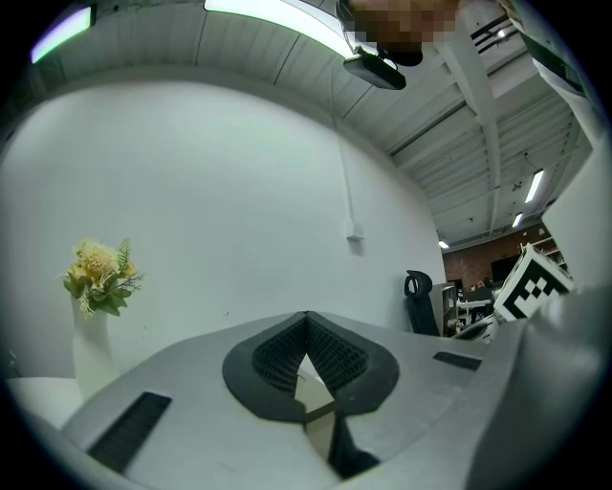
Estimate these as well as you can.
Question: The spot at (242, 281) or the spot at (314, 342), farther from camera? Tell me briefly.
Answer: Looks like the spot at (242, 281).

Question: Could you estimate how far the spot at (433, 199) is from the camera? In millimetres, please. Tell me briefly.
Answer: Approximately 2167 millimetres.

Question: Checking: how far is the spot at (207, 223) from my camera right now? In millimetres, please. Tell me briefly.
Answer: Approximately 411 millimetres.

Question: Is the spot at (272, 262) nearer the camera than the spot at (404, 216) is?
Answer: yes

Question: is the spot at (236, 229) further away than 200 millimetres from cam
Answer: yes

